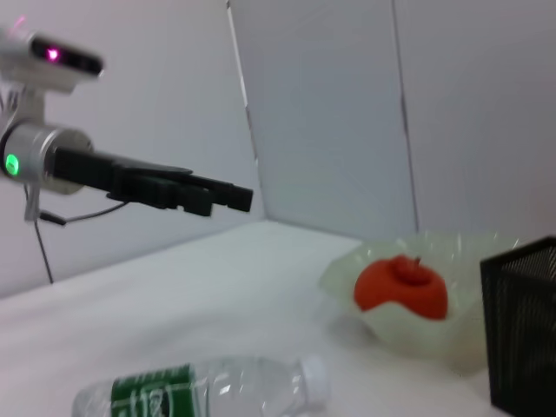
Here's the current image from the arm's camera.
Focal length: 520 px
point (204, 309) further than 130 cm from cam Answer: no
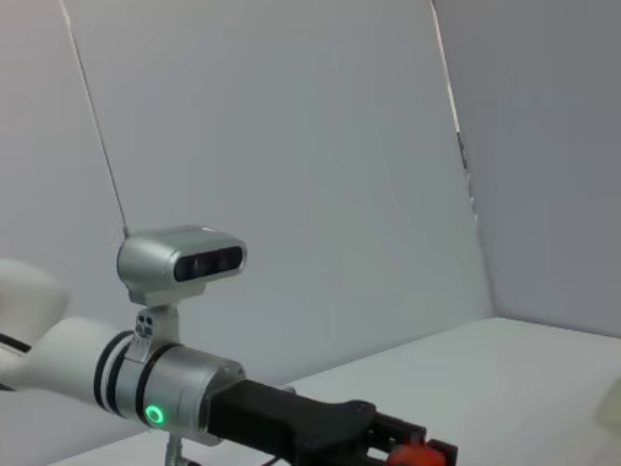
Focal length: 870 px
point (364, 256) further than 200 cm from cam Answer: no
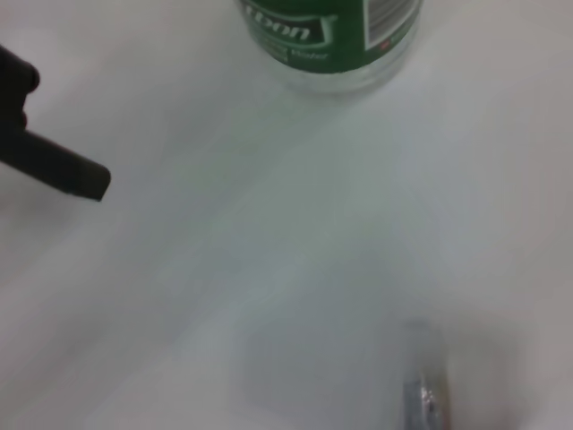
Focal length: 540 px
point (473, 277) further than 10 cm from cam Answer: yes
